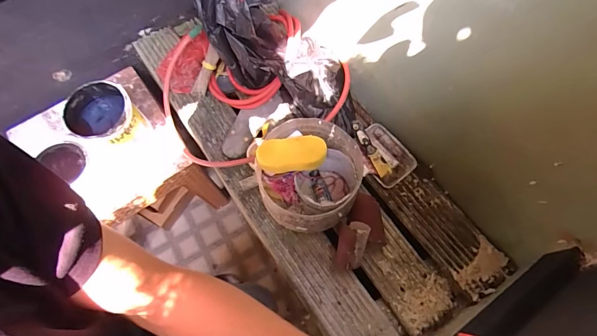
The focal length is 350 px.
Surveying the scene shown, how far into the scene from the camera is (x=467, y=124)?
2.566 feet

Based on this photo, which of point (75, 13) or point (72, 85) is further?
point (72, 85)

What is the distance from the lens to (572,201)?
639mm

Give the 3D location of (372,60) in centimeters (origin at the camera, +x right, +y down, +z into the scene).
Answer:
(19.3, -28.1, 92.0)

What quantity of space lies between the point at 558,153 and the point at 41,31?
130.1 centimetres

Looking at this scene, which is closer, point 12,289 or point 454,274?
point 12,289

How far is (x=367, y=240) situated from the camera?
2.898ft

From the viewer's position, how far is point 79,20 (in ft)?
3.310

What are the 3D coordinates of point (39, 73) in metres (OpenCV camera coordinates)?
(-0.812, -0.297, 1.106)

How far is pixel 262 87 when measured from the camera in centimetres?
105.2

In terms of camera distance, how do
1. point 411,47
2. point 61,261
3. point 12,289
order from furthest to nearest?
point 411,47 → point 61,261 → point 12,289

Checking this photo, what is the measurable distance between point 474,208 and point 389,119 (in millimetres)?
336

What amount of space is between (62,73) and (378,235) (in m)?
1.106

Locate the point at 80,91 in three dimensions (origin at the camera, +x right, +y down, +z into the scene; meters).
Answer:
(-0.620, -0.219, 1.003)

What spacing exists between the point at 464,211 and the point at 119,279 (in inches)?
34.97

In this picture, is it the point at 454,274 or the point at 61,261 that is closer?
the point at 61,261

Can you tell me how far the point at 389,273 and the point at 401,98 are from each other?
0.461 meters

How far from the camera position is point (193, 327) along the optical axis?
32.9cm

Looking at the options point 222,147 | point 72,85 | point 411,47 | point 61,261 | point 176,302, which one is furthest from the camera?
point 72,85

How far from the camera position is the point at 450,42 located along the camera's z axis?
675 millimetres

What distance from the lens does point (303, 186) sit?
95.1 cm

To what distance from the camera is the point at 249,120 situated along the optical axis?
1.049m

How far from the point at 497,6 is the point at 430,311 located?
0.691 metres
